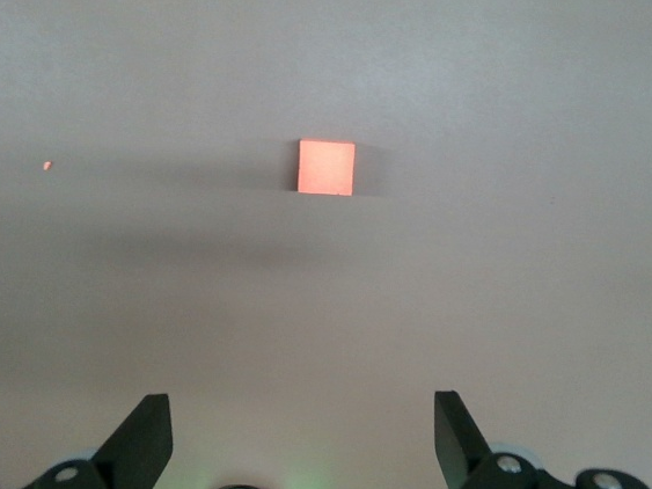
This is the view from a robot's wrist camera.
- Is the robot's tool lined up with the orange block near column 326, row 168, allowing 4 cm of error? (yes/no)
- no
- Forward gap along the gripper's pointing direction between gripper tips and the orange block near column 326, row 168?
- about 36.6 cm
